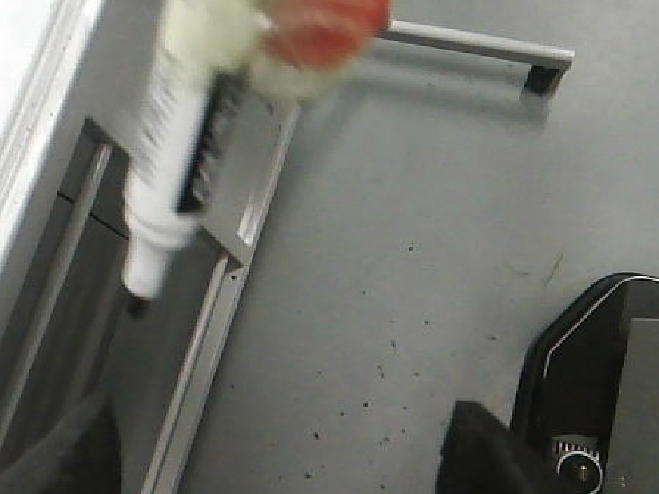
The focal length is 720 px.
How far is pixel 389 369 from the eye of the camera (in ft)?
3.427

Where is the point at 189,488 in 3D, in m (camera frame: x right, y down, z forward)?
(-0.201, 0.346, 1.030)

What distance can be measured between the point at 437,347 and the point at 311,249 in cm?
23.7

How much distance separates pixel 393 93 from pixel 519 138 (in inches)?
8.11

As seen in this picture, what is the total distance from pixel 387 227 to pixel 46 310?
29.64 inches

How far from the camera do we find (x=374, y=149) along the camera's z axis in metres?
1.136

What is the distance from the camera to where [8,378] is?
0.378m

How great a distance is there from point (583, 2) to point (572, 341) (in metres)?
0.556

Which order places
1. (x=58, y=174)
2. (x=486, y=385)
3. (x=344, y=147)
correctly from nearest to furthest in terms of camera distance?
(x=58, y=174) → (x=486, y=385) → (x=344, y=147)

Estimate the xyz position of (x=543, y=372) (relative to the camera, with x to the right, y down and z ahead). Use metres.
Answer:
(0.262, 0.155, 0.917)

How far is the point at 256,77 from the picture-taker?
0.118m

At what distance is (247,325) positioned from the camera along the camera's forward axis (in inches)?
42.72

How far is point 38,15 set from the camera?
0.288 m

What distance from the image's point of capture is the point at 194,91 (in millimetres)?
117

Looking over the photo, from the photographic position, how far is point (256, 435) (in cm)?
104.0

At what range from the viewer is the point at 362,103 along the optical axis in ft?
3.806

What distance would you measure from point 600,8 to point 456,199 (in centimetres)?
37.5

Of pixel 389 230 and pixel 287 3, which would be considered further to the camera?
pixel 389 230

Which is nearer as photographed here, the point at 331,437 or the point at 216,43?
the point at 216,43

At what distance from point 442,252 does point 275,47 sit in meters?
0.980

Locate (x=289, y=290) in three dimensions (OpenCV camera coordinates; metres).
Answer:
(-0.061, 0.066, 1.092)

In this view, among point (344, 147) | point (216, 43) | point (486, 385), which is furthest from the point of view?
point (344, 147)

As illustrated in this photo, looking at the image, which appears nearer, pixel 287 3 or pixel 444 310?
pixel 287 3
